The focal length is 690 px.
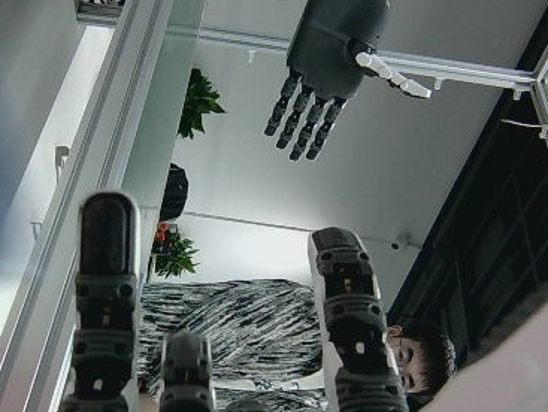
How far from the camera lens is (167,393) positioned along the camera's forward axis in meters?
0.209

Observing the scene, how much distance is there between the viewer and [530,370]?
72mm

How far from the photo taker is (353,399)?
178mm

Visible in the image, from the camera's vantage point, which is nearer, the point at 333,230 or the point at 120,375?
the point at 120,375

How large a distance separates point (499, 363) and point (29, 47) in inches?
35.54

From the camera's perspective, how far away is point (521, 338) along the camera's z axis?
0.246 ft

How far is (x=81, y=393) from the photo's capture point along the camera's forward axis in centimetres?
17.4

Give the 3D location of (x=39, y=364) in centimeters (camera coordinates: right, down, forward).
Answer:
(-13.8, 9.4, 39.5)

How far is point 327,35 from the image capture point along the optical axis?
75.9 centimetres

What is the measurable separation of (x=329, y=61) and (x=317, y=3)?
61mm

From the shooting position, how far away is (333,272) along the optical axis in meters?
0.204

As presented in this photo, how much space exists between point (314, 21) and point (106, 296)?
0.611 metres

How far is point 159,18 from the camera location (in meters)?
0.707

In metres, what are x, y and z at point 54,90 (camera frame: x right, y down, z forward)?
(-0.331, -0.175, 1.035)

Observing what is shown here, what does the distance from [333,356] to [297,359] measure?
61.27 inches

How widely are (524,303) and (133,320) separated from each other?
0.135m

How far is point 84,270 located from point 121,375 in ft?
0.107

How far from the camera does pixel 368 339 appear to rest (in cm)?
19.2

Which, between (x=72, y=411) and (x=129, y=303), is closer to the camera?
(x=72, y=411)

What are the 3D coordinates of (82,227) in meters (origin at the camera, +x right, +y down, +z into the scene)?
(-0.055, 0.006, 0.194)
